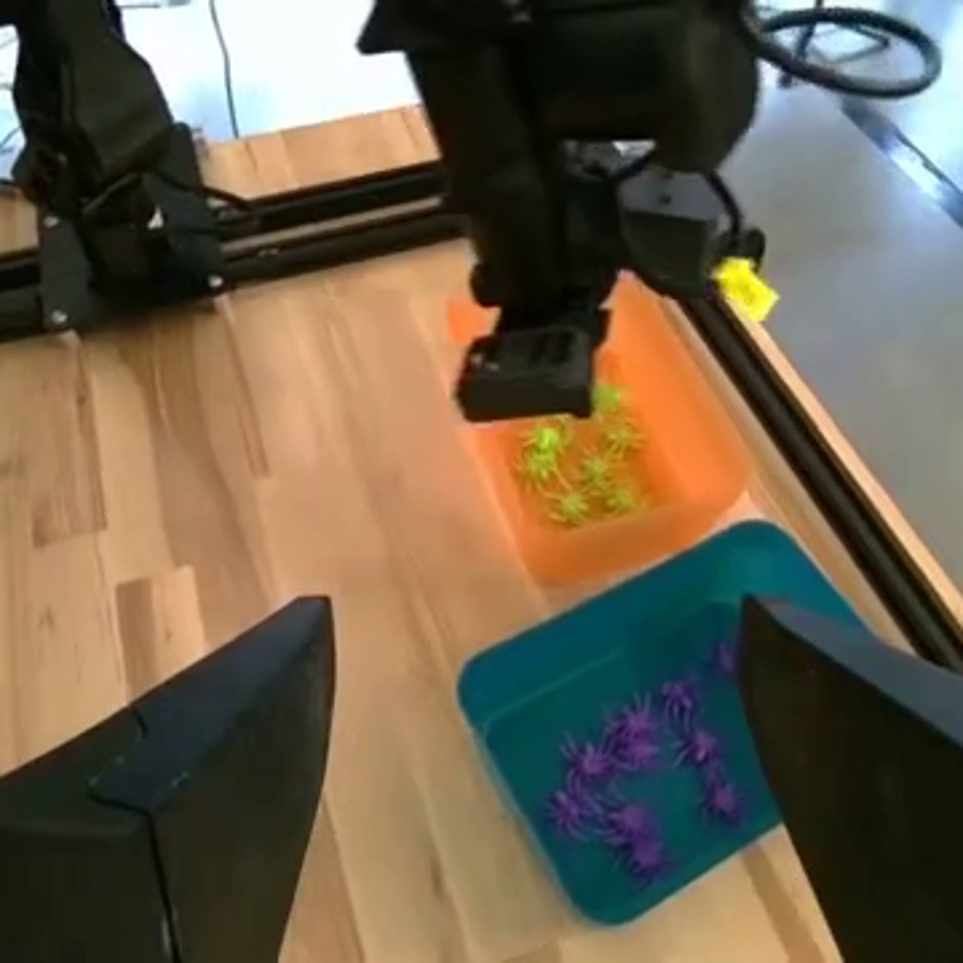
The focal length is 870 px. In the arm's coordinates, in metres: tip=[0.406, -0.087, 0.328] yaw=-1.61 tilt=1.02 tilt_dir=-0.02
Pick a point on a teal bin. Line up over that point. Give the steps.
Teal bin: pixel (514, 702)
Where the gripper would land: below the image
Offset right in the image ≈ 0.007 m
Offset up in the image ≈ 0.131 m
Image right, in the arm's axes = (cos(yaw), sin(yaw)) = (cos(-1.61), sin(-1.61)) = (-0.039, -0.999)
Image up, in the arm's axes = (-sin(yaw), cos(yaw)) = (0.999, -0.039)
Move = offset right * image right + offset up * image up = 0.007 * (-0.039, -0.999) + 0.131 * (0.999, -0.039) = (0.131, -0.012) m
Target = tip + move = (0.406, -0.087) + (0.131, -0.012) = (0.537, -0.099) m
Length of the move = sqrt(0.131^2 + (-0.012)^2) = 0.132 m
Lined up already (within 0.02 m)? 0.132 >= 0.02, so no
